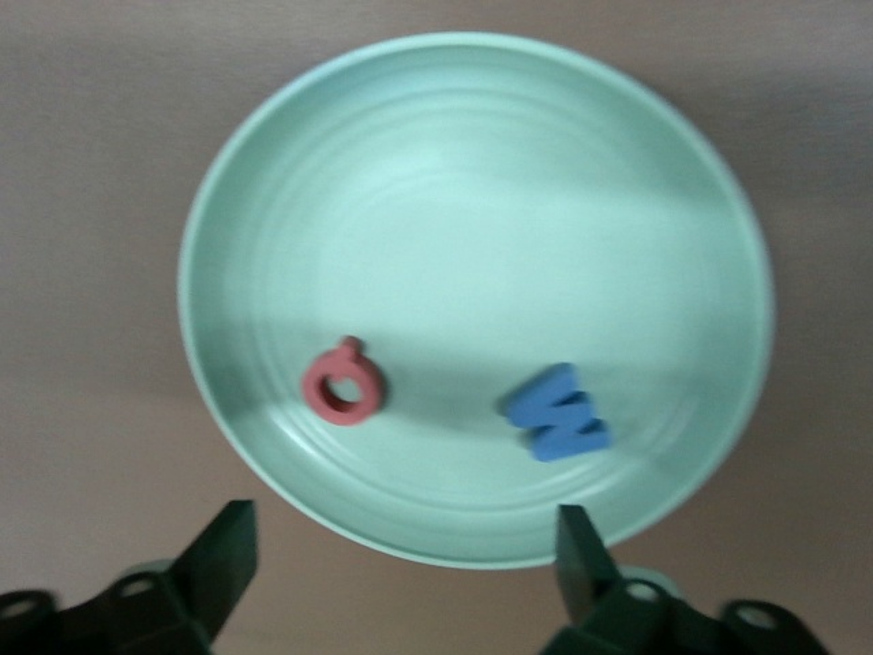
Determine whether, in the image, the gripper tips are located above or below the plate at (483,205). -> below
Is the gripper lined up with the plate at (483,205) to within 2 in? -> no
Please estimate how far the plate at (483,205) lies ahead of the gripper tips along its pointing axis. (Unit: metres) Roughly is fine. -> 0.03 m
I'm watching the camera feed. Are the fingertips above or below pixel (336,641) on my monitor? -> above
